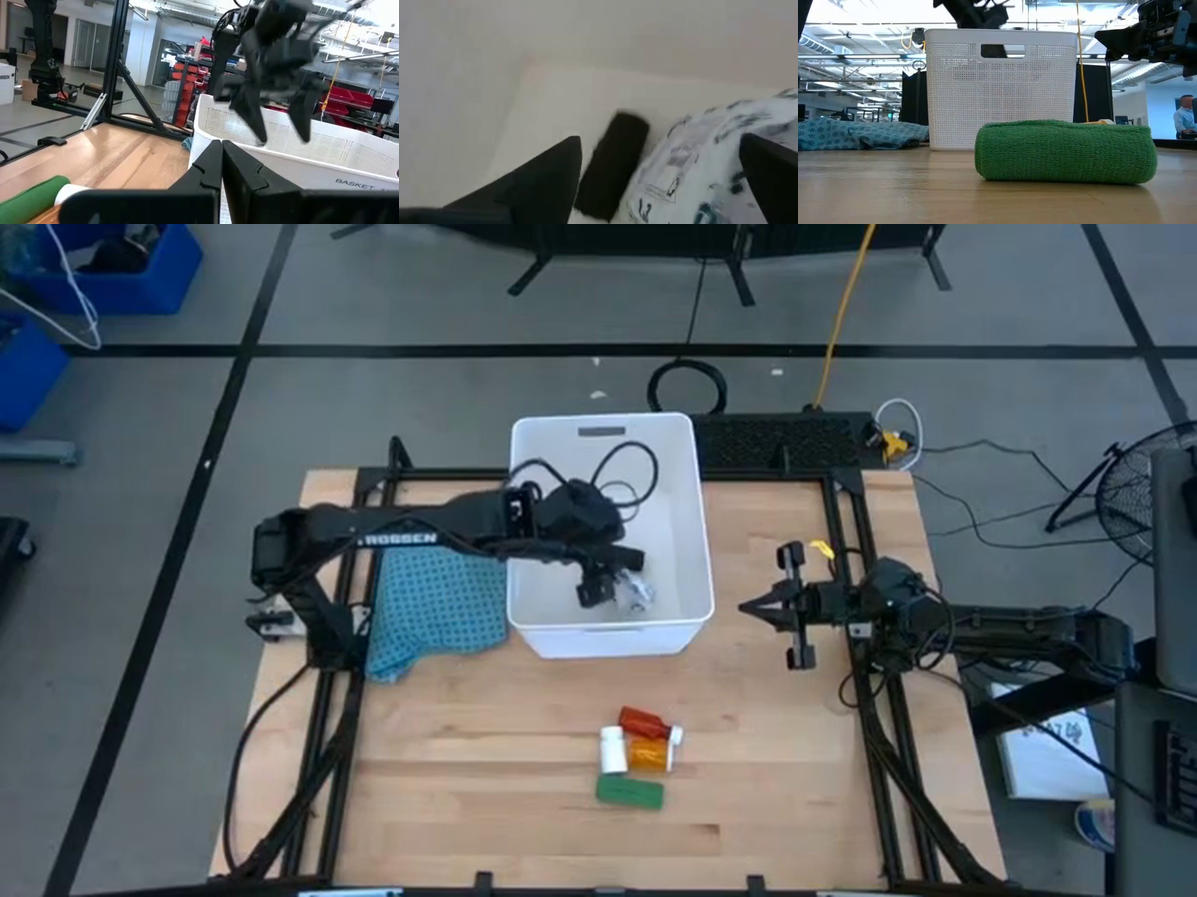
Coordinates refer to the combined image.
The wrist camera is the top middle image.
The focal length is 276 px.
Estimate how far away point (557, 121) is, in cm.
33.6
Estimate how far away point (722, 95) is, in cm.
31.1
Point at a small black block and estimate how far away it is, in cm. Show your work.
Pixel: (612, 165)
Edge pixels: (589, 214), (635, 115)
Span in the image = √((635 - 589)² + (214 - 115)²) = 109 px
Actual span ≈ 11.1 cm
Distance from the camera = focal length · actual span / span in the image = 276 · 11.1 / 109 = 28.1 cm
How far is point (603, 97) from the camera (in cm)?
33.7
